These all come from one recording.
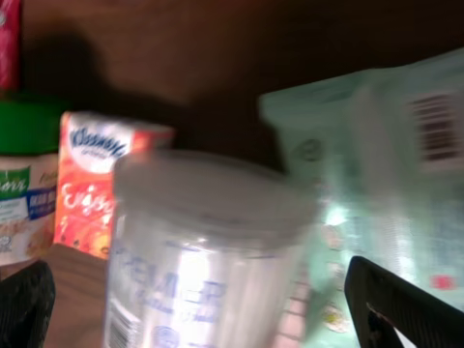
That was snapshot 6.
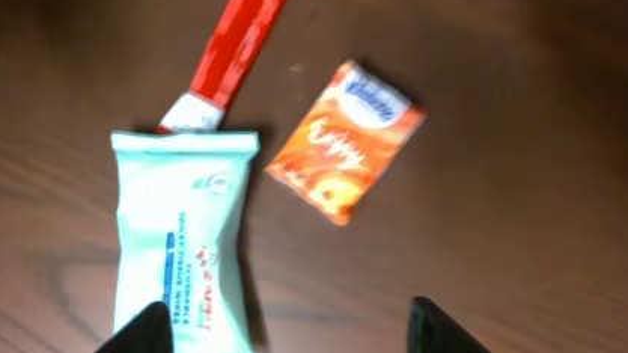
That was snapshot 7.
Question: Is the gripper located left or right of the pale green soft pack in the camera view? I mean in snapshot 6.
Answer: left

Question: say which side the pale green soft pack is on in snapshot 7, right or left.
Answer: left

